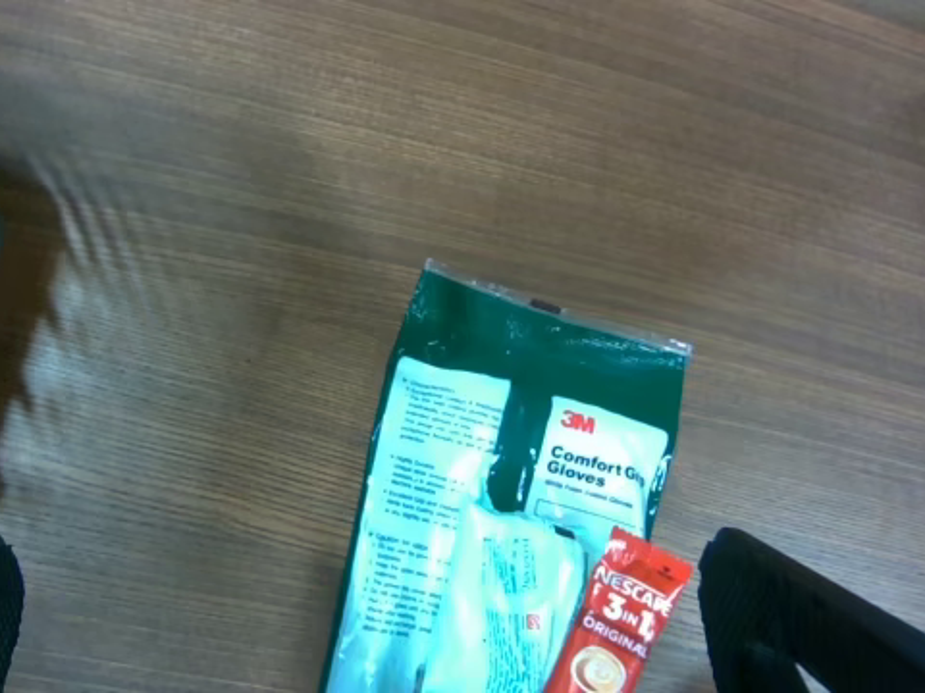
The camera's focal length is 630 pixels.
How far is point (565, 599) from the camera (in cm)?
23.1
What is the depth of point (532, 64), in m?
0.342
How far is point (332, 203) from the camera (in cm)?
30.8
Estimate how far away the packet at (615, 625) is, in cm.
22.1
